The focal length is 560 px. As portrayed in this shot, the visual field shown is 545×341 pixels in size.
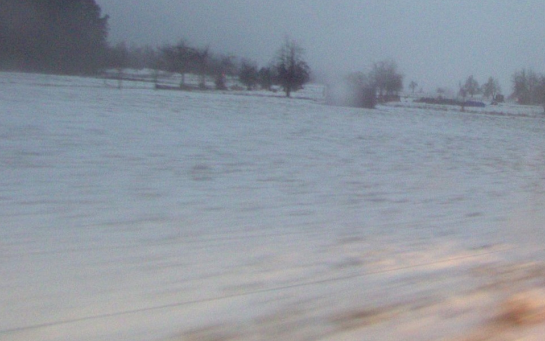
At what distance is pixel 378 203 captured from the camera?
9717 mm

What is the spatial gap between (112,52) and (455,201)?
222ft

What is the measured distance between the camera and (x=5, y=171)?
416 inches

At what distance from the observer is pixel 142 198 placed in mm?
9054

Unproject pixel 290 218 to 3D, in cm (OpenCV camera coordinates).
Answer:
(29, 66, 822)

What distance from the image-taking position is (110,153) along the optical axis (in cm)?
1318

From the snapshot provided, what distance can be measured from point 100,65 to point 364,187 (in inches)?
2659

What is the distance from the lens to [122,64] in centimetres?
7139

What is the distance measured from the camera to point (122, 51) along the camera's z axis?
7223 cm

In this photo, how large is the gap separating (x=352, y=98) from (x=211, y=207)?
61970 mm

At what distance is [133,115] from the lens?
2585 centimetres

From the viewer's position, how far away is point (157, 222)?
25.1 feet

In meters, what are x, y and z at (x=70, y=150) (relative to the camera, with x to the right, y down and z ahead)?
(-4.34, -0.46, 13.32)

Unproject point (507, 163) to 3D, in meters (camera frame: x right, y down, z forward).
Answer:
(7.73, -0.19, 17.67)

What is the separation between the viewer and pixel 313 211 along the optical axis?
29.0 feet
